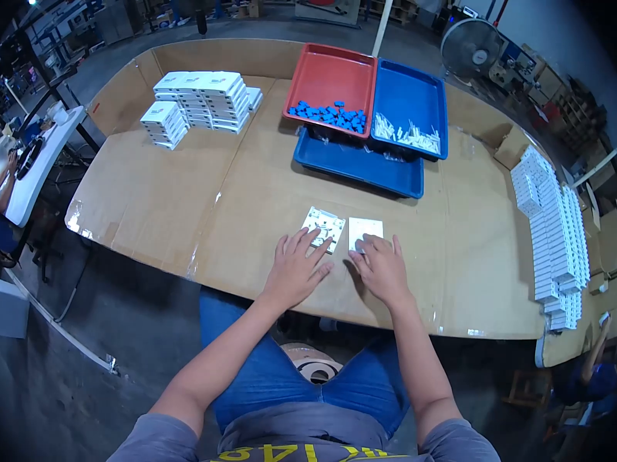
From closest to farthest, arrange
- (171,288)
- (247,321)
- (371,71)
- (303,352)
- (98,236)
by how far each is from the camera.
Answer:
(247,321)
(98,236)
(371,71)
(303,352)
(171,288)

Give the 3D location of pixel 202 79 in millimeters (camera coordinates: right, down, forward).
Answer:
(-274, -413, 498)

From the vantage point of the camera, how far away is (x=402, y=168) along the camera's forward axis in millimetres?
625

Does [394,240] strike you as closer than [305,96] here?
Yes

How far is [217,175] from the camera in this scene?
1.930 ft

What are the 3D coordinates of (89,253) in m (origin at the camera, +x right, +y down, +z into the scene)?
(-1.480, 0.143, 1.090)

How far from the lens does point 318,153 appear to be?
62.5 cm

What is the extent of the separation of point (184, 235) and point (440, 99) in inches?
34.03

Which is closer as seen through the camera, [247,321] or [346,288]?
[247,321]

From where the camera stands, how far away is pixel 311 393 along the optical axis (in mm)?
431

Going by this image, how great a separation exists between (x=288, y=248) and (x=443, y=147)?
535 millimetres

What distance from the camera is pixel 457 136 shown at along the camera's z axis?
72.9 centimetres

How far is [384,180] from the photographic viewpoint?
583mm

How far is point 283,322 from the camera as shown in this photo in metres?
1.064

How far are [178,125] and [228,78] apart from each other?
0.211 m

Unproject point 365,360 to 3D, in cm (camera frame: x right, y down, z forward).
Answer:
(15.5, 33.7, 54.3)

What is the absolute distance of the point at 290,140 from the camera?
64.4 cm

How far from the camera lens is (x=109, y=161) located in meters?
0.547

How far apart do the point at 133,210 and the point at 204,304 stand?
0.327m

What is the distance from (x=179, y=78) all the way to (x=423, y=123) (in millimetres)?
731

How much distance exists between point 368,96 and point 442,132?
251mm

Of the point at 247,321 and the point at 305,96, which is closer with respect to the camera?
the point at 247,321

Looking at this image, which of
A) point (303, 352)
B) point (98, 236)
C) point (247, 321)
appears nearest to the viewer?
point (247, 321)
